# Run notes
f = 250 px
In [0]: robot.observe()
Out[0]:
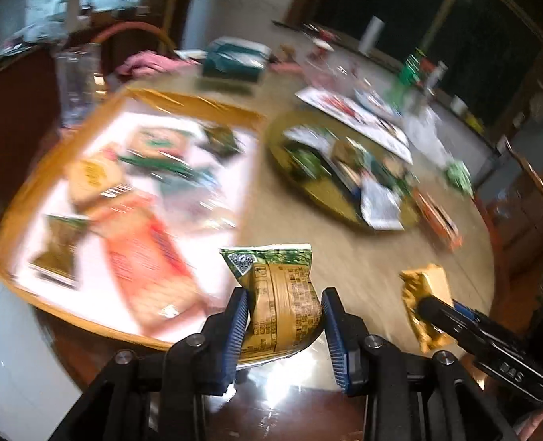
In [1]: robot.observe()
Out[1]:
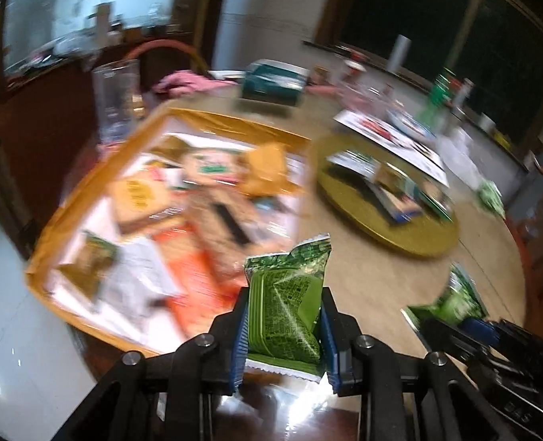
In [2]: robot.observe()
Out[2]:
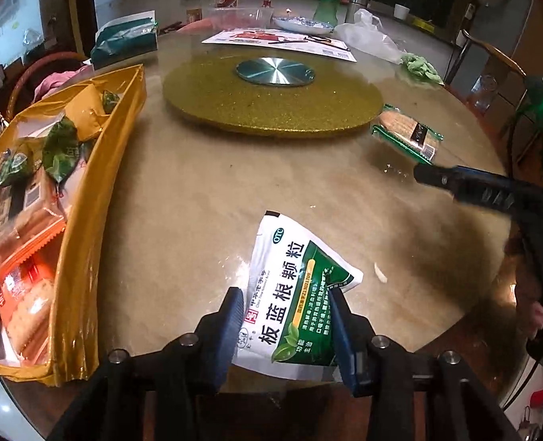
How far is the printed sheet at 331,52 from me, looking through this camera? 41.7 centimeters
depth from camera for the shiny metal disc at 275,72 30.9 centimeters
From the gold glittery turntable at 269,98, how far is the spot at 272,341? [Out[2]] 26.2 centimeters
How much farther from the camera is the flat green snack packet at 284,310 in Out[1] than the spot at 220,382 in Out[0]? 3.5 centimeters
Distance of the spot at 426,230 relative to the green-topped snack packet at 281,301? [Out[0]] 41.3 centimeters
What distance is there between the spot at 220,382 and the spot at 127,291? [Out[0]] 12.9 centimeters
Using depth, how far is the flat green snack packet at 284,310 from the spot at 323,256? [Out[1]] 2.9 centimeters
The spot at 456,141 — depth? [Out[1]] 59.4 centimeters
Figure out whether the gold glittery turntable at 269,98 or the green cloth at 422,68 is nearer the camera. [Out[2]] the gold glittery turntable
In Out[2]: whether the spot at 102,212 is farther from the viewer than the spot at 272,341 yes
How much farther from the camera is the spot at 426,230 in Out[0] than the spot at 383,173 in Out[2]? 16.2 centimeters
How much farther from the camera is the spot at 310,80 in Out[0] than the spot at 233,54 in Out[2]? 26.0 centimeters
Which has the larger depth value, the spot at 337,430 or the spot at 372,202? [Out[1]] the spot at 372,202
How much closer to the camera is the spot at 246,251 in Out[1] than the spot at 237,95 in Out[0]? 33.6 centimeters
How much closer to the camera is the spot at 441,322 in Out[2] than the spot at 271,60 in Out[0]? 57.3 centimeters
